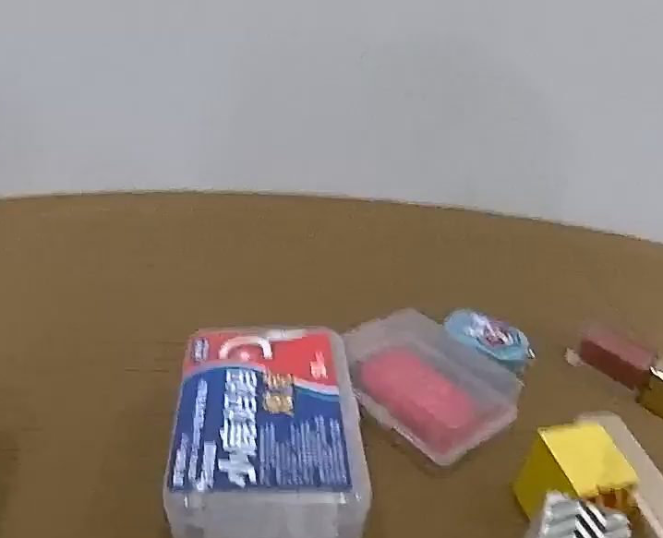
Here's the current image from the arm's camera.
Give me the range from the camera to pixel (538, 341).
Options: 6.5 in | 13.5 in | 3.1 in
13.5 in
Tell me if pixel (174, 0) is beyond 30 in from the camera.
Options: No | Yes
No
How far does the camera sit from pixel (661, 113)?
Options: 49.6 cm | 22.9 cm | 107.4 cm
49.6 cm
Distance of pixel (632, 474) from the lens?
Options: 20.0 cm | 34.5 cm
20.0 cm
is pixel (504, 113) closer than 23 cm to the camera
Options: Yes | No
No
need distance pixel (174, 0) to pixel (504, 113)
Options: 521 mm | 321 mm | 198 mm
321 mm
